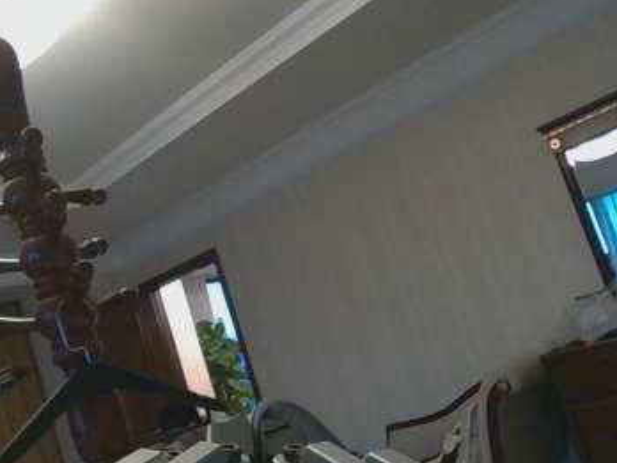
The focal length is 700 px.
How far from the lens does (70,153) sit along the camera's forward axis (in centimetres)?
377.4

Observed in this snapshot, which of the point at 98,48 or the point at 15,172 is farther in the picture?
the point at 98,48

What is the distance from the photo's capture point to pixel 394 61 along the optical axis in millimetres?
3790

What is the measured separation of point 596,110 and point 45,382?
4.167 meters

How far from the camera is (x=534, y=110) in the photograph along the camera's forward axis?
3.608 meters

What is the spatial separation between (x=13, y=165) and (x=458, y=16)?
2926mm

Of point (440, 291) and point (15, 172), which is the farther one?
point (440, 291)

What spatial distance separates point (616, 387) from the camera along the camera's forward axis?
2.983 metres

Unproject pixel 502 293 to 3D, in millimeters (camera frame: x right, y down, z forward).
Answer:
(994, 329, 3749)

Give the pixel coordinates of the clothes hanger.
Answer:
[73,408]

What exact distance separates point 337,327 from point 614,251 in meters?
1.653

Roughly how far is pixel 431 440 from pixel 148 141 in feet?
7.559

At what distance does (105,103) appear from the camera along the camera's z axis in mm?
3339

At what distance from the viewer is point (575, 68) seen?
348.9 centimetres

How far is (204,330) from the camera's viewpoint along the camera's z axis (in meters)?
5.172

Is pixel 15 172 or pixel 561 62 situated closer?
pixel 15 172

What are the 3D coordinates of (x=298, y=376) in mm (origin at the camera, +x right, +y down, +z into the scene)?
(-71, 966, 4587)

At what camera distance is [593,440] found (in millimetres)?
3047
